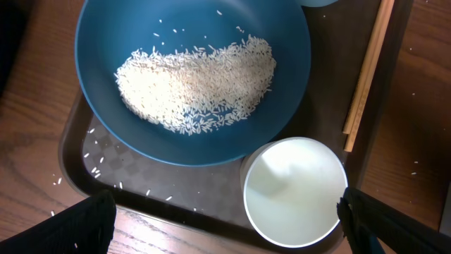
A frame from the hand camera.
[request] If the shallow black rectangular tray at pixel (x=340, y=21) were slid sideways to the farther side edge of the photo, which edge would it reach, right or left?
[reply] left
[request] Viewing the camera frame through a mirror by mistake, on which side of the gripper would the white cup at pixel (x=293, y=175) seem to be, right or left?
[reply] left
